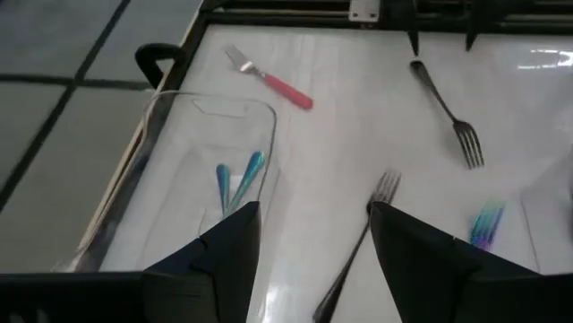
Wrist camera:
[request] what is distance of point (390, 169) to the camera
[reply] About 42.3 centimetres.
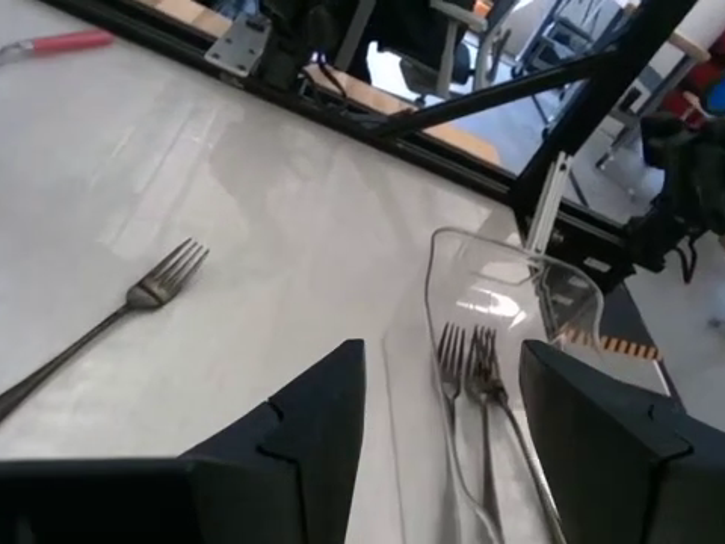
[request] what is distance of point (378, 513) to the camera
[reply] About 34.0 centimetres.
